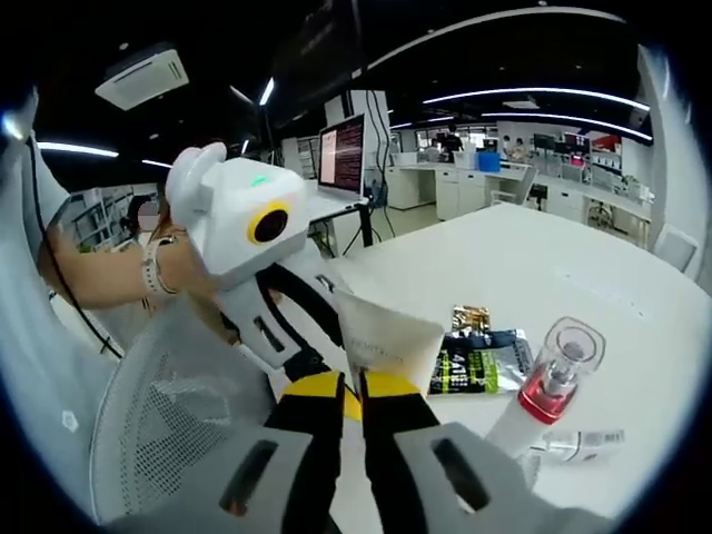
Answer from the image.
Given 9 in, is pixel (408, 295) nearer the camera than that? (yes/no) no
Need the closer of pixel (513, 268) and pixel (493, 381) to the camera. pixel (493, 381)
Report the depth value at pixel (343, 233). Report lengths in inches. 86.1
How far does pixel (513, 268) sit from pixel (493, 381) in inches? 12.4
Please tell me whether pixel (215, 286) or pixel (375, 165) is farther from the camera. pixel (375, 165)
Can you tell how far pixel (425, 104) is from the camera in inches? 177.2
